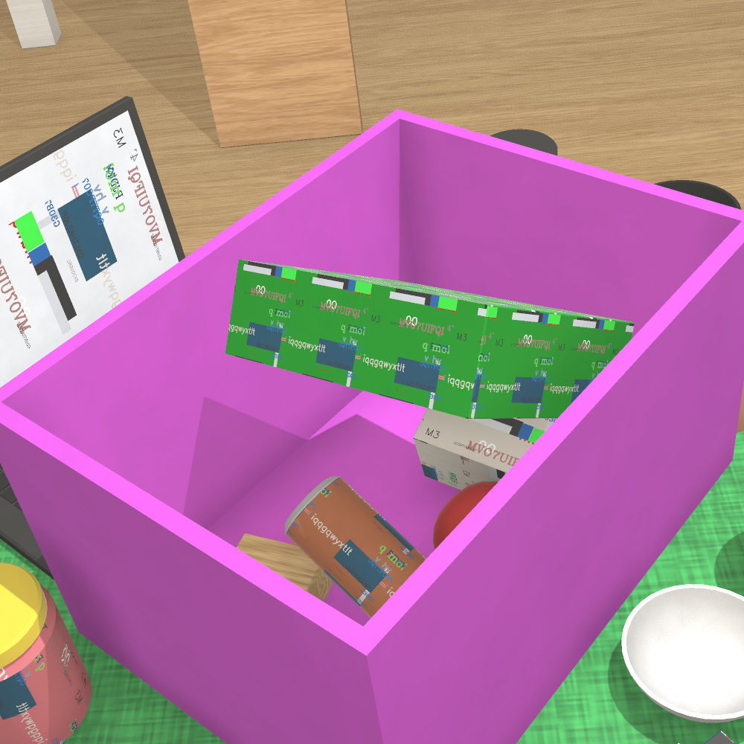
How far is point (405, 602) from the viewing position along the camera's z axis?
52.2 centimetres

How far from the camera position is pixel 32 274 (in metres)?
0.963

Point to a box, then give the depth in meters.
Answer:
[420,341], 0.625 meters

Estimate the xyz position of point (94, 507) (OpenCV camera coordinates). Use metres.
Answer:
(-0.153, 0.075, 0.626)

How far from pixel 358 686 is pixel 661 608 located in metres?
0.290

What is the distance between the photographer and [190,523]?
0.574 m

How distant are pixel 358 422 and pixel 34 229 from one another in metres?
0.318

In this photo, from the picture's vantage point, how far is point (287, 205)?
0.800 metres

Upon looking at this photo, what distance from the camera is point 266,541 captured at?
2.625 ft

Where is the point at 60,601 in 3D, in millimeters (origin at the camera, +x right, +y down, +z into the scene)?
(-228, 168, 829)

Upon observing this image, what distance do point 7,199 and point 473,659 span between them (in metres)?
0.561

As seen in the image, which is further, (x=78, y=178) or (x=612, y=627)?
(x=78, y=178)

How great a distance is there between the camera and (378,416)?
0.936 meters

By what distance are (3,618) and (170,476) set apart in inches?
6.46

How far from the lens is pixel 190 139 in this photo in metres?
3.155

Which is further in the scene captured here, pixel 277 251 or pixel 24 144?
pixel 24 144

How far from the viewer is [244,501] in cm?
88.0

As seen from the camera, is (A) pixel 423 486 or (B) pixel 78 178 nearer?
(A) pixel 423 486
